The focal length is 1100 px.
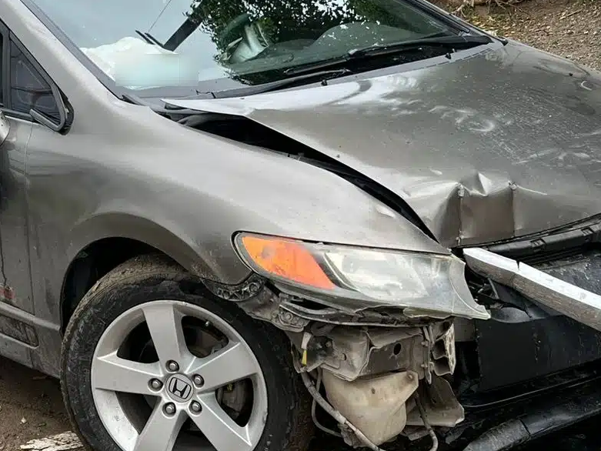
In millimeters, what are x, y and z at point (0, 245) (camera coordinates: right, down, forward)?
(-908, 63, 3268)

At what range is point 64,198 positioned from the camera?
3027 millimetres

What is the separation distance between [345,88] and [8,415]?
1.59 m

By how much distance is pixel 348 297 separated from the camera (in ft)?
8.41

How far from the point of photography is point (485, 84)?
3.37m

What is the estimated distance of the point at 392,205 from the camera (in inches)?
108

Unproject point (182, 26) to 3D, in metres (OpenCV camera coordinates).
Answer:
(-0.37, -0.64, 3.48)

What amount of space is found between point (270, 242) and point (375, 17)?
153cm

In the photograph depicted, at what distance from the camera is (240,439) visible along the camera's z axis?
2.85m

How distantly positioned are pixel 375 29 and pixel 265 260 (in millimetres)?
1442

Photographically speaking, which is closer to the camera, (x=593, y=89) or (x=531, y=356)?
(x=531, y=356)

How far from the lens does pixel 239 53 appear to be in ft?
11.3

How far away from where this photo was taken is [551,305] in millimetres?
2644

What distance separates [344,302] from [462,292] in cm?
27

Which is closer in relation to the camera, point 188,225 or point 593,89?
point 188,225

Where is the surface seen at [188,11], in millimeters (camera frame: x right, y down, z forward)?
(-365, -700, 3555)

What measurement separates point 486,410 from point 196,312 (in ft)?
2.46

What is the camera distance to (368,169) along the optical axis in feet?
9.08

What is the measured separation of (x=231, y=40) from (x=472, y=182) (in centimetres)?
110

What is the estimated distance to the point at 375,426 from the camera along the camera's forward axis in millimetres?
2738
